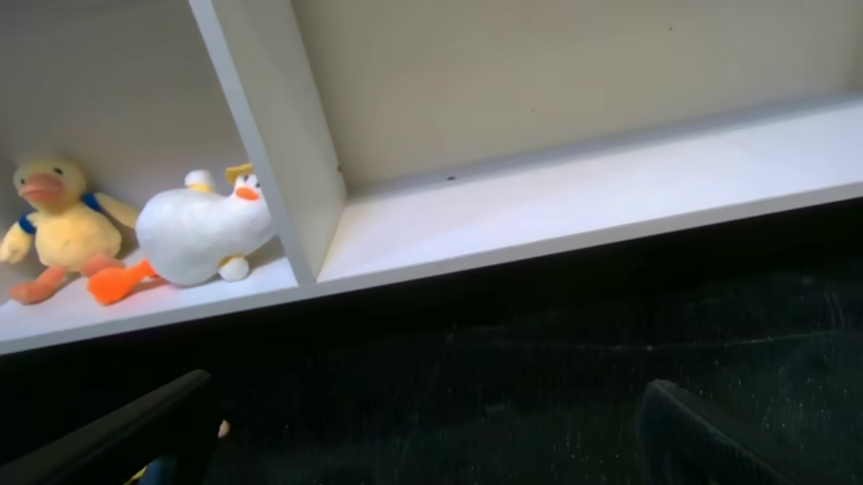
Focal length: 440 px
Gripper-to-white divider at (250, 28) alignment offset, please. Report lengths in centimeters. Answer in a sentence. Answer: To center the white divider at (250, 28) on the tool axis, the gripper moves 12.2 cm to the left and 6.3 cm up.
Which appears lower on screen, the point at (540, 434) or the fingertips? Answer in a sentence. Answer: The point at (540, 434) is lower in the photo.
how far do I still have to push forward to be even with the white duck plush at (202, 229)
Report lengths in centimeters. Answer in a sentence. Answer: Along the tool axis, the white duck plush at (202, 229) sits beyond the tool tip by 22.3 cm.
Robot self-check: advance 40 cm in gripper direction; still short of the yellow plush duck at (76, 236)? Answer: No.
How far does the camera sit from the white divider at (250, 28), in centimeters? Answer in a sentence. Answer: In this image, the depth of the white divider at (250, 28) is roughly 28.8 cm.
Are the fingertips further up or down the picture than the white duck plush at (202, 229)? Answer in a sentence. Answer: In the picture, the fingertips appear further down.
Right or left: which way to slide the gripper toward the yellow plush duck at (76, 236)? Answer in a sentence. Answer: Compared with the jaws, the yellow plush duck at (76, 236) is off to the left.
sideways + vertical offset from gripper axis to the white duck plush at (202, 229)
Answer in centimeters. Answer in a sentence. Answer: The sideways and vertical offset from the gripper's axis to the white duck plush at (202, 229) is 17.6 cm to the left and 7.3 cm down.
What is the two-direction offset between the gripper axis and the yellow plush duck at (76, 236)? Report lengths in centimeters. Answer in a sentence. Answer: To center the yellow plush duck at (76, 236) on the tool axis, the gripper moves 33.1 cm to the left and 10.9 cm down.
